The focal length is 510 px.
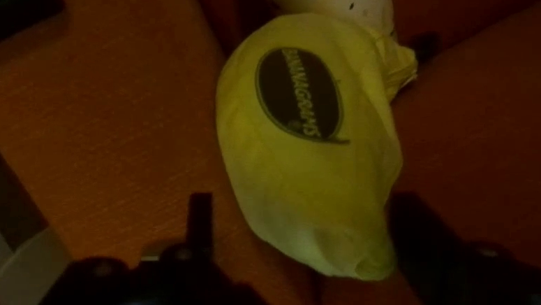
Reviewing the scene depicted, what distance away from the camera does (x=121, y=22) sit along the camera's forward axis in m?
0.167

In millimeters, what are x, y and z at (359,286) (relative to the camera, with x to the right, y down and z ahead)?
(37, 57, 222)

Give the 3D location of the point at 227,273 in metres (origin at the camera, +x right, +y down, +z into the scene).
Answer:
(-0.017, 0.048, 0.203)

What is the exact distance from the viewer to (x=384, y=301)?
0.210 m

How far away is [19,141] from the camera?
17.7 centimetres

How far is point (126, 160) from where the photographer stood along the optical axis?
18.3 cm

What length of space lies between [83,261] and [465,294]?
8.0cm

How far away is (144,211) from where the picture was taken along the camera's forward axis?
0.626ft

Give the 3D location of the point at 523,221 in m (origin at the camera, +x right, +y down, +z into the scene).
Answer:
(0.091, 0.025, 0.198)

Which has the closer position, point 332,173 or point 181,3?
point 332,173

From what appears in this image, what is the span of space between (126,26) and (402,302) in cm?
14.6

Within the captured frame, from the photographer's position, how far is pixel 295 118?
176 mm

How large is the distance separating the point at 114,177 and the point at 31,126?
34 mm

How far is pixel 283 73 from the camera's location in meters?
0.189

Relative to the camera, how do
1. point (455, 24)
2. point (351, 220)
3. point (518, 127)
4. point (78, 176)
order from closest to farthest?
point (351, 220), point (78, 176), point (518, 127), point (455, 24)

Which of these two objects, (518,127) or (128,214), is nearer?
(128,214)

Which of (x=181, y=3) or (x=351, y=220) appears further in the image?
(x=181, y=3)

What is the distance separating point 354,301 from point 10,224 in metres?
0.484

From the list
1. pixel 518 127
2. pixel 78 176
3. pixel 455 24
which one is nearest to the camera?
pixel 78 176

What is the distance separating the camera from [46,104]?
17.2 centimetres

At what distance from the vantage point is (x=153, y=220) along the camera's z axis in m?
0.192

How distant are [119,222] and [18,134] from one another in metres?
0.049
